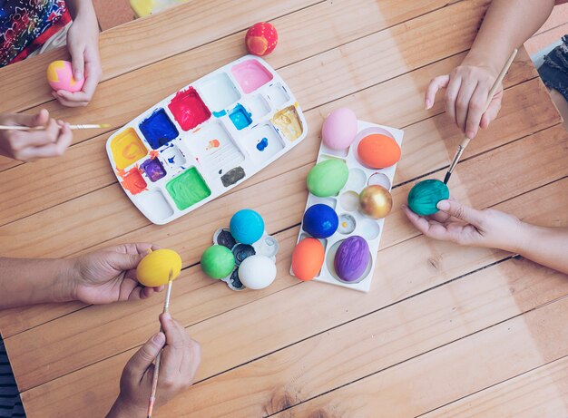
- width (the green egg at (328,178)) (m): 0.044
- the white paint palette at (206,139) est. width (m): 0.140
- the painted easter egg at (159,267)_width (m): 0.041
- breadth of the orange egg at (378,150) (m): 0.042
- approx. length of the paintbrush at (489,99) (m): 0.183
- the green egg at (328,178) distance from viewpoint (m): 0.856
- the purple egg at (352,258) aperture needed (m): 0.040
- the orange egg at (378,150) camera range (m): 0.868
